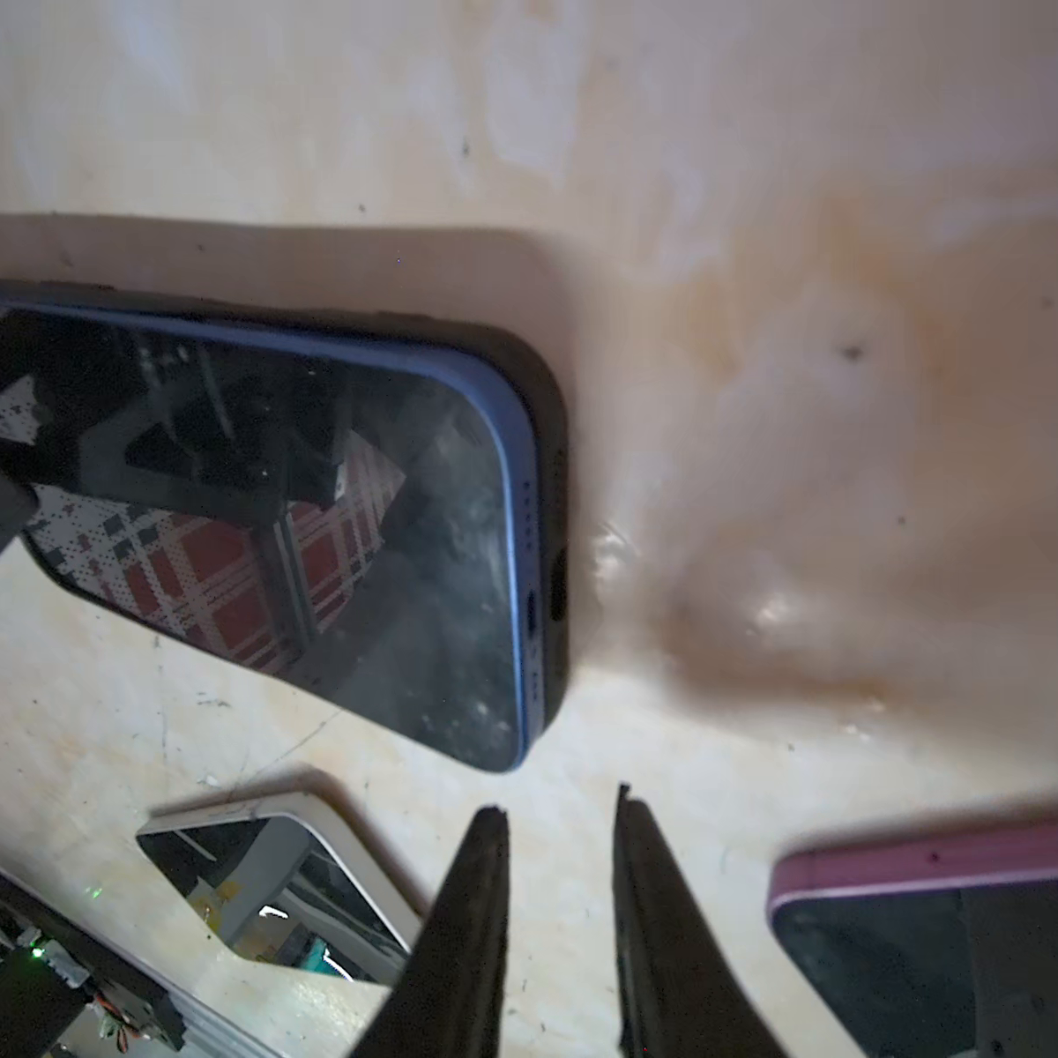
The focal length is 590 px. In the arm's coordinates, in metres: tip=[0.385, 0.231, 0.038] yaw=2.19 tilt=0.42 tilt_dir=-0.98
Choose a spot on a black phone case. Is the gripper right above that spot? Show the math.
Black phone case: pixel (549, 477)
Where the gripper would land: (605, 738)
Offset right in the image ≈ -0.007 m
Offset up in the image ≈ 0.054 m
Image right, in the arm's axes = (cos(yaw), sin(yaw)) = (cos(2.19), sin(2.19)) = (-0.580, 0.814)
Image up, in the arm's axes = (-sin(yaw), cos(yaw)) = (-0.814, -0.580)
Move = offset right × image right + offset up × image up = -0.007 × (-0.580, 0.814) + 0.054 × (-0.814, -0.580) = (-0.040, -0.037) m
Goal = tip + move = (0.385, 0.231) + (-0.040, -0.037) = (0.345, 0.194) m
Length of the move = √((-0.040)² + (-0.037)²) = 0.054 m
Lined up (within 0.02 m)? 0.054 ≥ 0.02, so no
